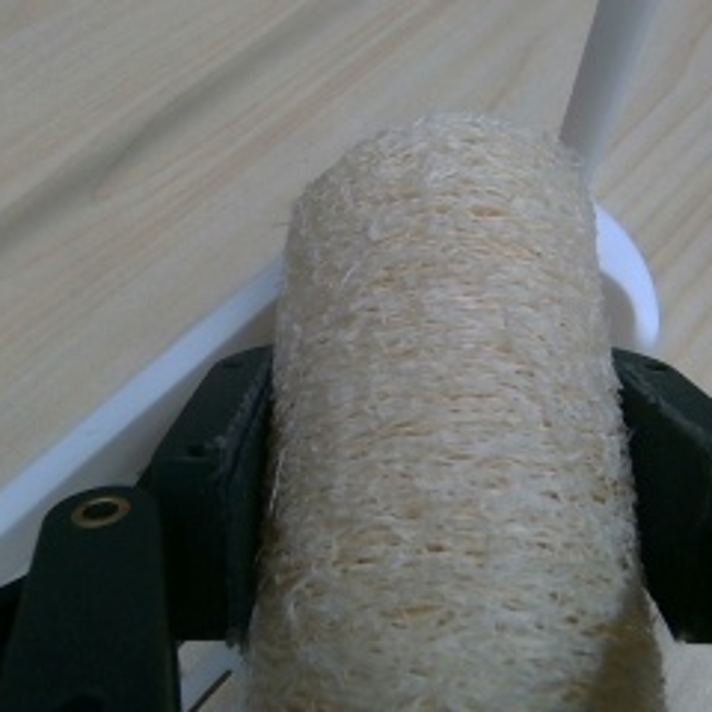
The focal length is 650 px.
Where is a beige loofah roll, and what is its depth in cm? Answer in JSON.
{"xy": [452, 600], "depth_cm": 5.2}
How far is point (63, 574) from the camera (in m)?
0.057
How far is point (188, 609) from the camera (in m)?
0.068
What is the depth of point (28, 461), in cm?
11.9
